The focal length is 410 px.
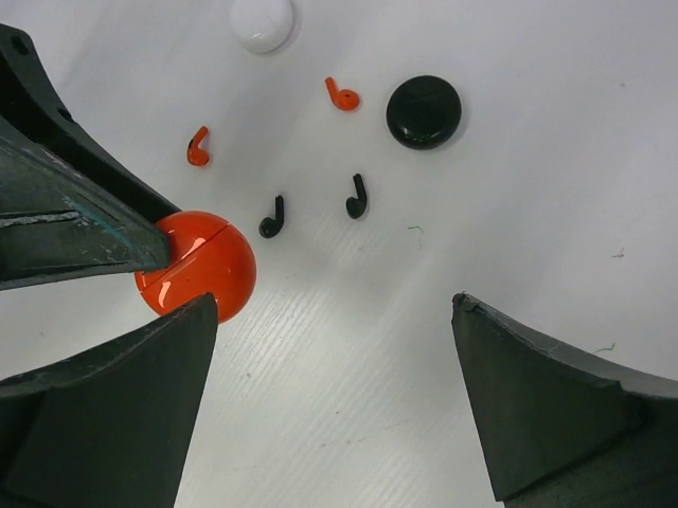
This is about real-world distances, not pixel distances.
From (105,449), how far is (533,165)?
0.270 m

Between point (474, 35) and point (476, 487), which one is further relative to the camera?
point (474, 35)

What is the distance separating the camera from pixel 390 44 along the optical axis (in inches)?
11.64

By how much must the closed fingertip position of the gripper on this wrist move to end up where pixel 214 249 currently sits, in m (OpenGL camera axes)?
(-0.046, 0.019, -0.009)

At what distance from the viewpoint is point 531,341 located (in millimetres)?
98

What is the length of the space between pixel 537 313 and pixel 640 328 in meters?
0.057

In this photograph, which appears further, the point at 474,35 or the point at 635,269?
the point at 474,35

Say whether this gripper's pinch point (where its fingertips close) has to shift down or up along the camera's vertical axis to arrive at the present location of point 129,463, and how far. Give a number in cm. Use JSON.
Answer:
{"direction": "down", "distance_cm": 2.7}

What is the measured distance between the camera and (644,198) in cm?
24.8

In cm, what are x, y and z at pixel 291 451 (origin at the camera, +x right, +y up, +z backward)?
(-3.3, -13.7, -28.7)

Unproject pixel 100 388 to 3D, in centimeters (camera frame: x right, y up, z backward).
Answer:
(-4.4, -2.5, -7.5)

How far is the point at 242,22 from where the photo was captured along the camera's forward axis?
30.5cm

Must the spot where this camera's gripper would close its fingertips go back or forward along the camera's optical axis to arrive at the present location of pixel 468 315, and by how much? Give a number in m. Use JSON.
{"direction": "back", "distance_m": 0.019}

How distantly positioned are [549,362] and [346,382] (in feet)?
0.691

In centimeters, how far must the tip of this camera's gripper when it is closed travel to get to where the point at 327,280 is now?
14.2

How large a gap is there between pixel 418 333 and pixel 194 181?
8.10 inches

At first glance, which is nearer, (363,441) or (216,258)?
(216,258)

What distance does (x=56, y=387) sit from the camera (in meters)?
0.068

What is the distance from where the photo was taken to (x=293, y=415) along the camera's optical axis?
0.289 meters

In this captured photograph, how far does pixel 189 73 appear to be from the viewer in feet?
1.097

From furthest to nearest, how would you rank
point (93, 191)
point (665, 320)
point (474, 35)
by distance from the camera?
point (474, 35) → point (665, 320) → point (93, 191)

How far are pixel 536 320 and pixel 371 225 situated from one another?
12.2 cm

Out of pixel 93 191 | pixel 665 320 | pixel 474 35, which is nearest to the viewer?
pixel 93 191

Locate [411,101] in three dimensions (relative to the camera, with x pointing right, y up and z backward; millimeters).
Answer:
(47, 101, -269)

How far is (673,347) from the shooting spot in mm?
238

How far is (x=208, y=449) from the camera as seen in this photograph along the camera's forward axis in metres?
0.302

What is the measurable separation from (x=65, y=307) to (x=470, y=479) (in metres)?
0.339
